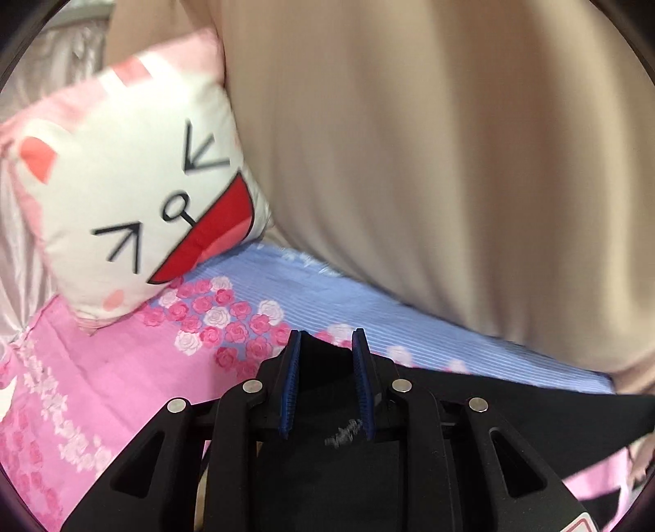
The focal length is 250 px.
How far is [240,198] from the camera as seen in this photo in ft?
1.040

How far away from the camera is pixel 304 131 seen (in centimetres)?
25.6

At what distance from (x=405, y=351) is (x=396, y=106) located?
1.019 ft

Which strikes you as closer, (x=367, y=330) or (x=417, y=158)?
(x=417, y=158)

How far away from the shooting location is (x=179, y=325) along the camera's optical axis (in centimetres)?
28.5

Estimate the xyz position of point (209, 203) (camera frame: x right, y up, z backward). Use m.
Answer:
(-0.146, 0.087, -0.276)

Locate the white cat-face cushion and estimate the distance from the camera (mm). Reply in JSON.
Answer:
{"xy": [135, 213], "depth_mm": 205}

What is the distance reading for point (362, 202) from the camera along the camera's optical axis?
292 mm

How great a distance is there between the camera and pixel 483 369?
34.0 cm

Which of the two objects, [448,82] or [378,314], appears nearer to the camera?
[448,82]

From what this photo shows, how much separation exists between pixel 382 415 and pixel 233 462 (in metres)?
0.047

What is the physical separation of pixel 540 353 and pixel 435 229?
36.7 cm

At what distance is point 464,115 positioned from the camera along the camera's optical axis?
0.174 m

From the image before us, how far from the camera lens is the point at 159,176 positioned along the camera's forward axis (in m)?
0.210

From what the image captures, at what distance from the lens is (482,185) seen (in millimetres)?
211

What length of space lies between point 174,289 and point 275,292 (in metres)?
0.157

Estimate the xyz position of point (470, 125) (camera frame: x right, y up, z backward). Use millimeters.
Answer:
(129, 138, -177)
